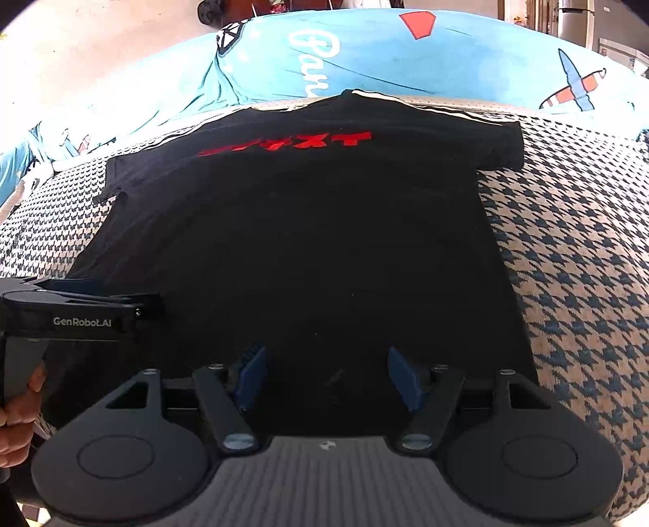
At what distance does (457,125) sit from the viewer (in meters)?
0.326

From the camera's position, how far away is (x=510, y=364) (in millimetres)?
146

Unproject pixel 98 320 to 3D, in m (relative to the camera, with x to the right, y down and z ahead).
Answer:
(-0.124, 0.021, 0.129)

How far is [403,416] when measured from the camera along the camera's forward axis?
0.141 meters

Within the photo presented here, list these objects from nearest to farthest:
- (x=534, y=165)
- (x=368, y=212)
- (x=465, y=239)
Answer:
(x=465, y=239)
(x=368, y=212)
(x=534, y=165)

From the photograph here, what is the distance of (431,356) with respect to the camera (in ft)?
0.522

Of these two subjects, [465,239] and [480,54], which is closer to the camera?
[465,239]

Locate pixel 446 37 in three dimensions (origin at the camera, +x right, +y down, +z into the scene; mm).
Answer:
(195, -397, 344)

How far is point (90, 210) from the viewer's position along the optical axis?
1.163 feet

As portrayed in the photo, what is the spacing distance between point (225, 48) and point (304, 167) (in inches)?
14.05

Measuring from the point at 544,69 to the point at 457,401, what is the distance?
0.587 m

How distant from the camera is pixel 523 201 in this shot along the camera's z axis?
0.242m

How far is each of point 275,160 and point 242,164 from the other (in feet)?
0.129

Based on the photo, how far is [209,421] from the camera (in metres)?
0.063

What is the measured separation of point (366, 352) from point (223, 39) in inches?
22.45

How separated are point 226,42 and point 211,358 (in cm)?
54.0

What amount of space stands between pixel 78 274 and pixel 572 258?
1.570 feet

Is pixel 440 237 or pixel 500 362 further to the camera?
pixel 440 237

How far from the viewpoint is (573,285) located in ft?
0.569

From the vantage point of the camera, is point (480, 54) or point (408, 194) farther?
point (480, 54)

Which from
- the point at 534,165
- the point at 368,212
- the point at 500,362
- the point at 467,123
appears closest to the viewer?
the point at 500,362

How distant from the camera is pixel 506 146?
28.3cm

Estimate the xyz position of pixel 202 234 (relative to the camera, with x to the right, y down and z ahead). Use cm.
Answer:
(-11.1, -4.2, 25.1)
